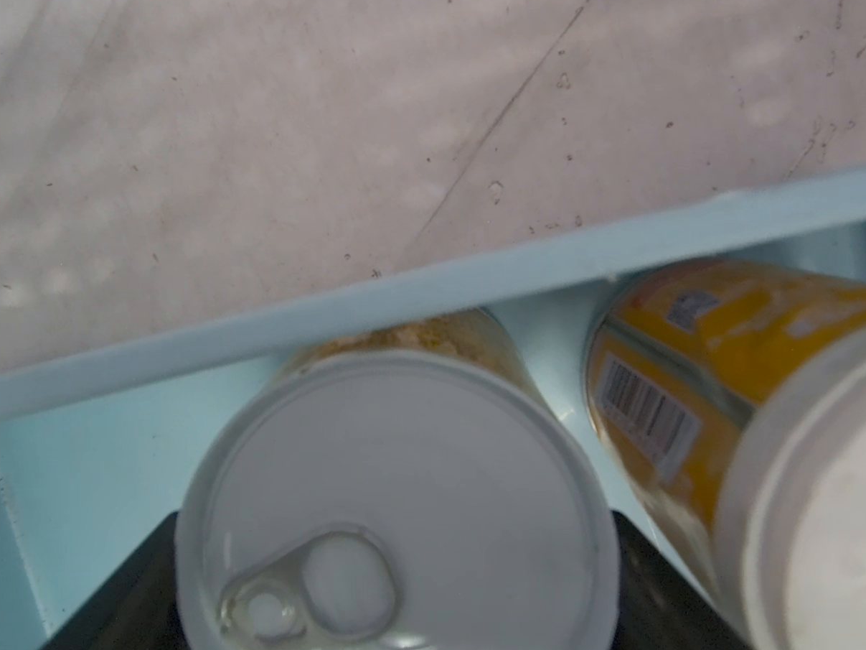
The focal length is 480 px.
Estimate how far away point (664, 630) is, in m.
0.075
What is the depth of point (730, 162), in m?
0.133
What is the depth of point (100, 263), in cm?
14.9
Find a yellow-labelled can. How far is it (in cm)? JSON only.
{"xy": [397, 528], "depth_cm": 7.5}
